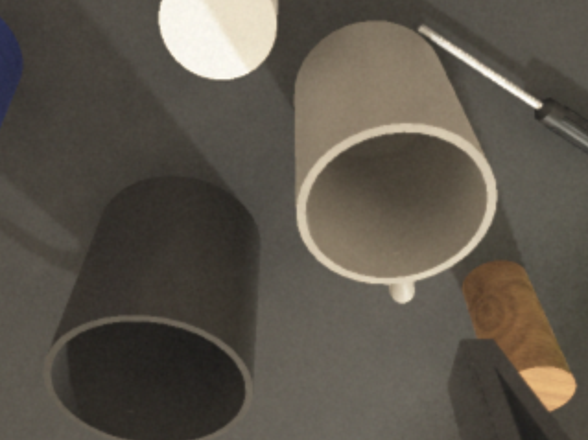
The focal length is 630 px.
does the cylinder at (220, 11) exceed 9 centimeters in distance from the camera
(1) Yes
(2) No
(1) Yes

Estimate how far the screwdriver at (544, 109) lies from the mug at (391, 179) in the physical scene.
(1) 2.6 centimeters
(2) 5.2 centimeters
(3) 7.4 centimeters
(4) 3.6 centimeters
(3) 7.4 centimeters

how far away is the screwdriver at (544, 109) from the camera in this shot
(1) 16.7 centimeters
(2) 46.7 centimeters
(3) 27.9 centimeters
(3) 27.9 centimeters

For this photo, is the spot at (37, 238) or the mug at (391, 179) closer to the camera?
(1) the mug at (391, 179)
(2) the spot at (37, 238)
(1) the mug at (391, 179)

Distance of the spot at (6, 258) from the lens?
(1) 34.2 centimeters
(2) 68.8 centimeters
(3) 17.0 centimeters
(4) 8.4 centimeters
(1) 34.2 centimeters

Along the viewing direction, how far away is the spot at (113, 210)?
(1) 14.9 centimeters
(2) 3.6 centimeters
(3) 30.2 centimeters
(4) 7.3 centimeters
(3) 30.2 centimeters

Can you tell how far the spot at (426, 315) is from the camera?
(1) 12.0 centimeters
(2) 37.1 centimeters
(3) 21.1 centimeters
(4) 6.8 centimeters
(2) 37.1 centimeters

